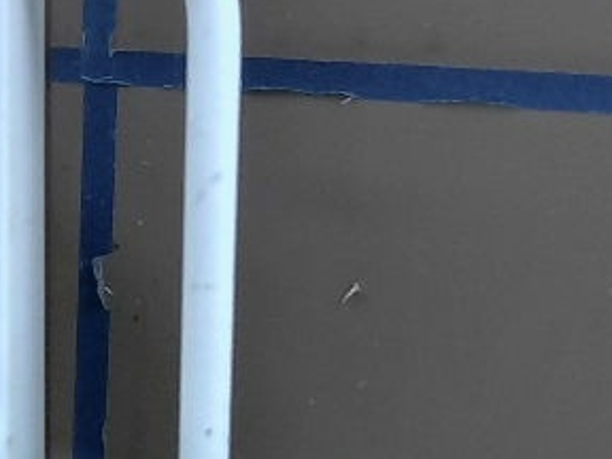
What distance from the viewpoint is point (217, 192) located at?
0.146m

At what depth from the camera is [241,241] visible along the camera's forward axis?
276 millimetres

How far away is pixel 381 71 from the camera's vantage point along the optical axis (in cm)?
26.3

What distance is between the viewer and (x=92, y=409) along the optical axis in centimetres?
28.8

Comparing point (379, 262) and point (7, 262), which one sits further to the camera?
point (379, 262)

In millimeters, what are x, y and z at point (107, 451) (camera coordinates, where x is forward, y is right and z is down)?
(290, -59, 66)

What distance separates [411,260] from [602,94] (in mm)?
65

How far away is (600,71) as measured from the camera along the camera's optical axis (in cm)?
25.9

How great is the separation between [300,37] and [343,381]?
96 mm

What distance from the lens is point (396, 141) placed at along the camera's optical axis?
26.7 cm

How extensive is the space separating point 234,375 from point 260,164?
0.200 feet

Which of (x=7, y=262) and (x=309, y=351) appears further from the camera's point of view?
(x=309, y=351)

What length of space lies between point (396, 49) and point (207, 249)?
133 millimetres

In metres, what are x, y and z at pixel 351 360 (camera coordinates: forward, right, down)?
(0.278, 0.012, 0.036)

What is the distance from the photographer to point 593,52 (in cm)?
25.8

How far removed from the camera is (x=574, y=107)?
261mm

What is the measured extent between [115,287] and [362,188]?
0.250 ft

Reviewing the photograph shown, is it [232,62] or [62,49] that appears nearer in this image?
[232,62]

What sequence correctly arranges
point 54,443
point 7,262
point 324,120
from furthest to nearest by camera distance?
point 54,443 → point 324,120 → point 7,262

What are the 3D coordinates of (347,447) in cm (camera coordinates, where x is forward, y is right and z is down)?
(28.3, 1.1, 6.1)

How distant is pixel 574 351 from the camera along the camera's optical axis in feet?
0.893

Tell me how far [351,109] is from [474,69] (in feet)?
0.110

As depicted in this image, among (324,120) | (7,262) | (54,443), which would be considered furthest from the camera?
(54,443)
